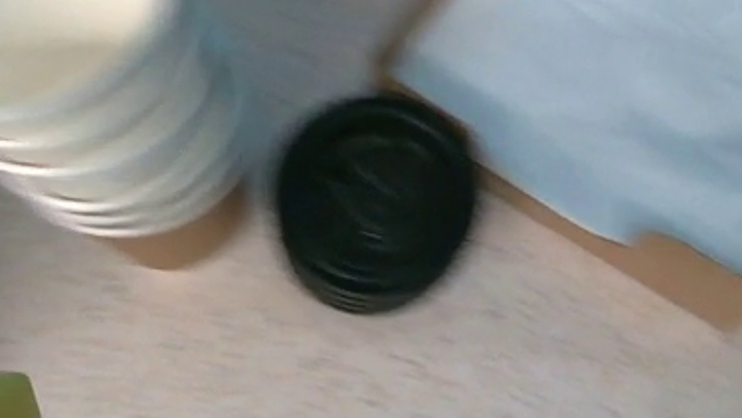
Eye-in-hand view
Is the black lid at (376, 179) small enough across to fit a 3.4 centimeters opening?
no
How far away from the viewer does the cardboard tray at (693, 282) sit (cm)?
33.7
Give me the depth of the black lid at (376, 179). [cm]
34.3
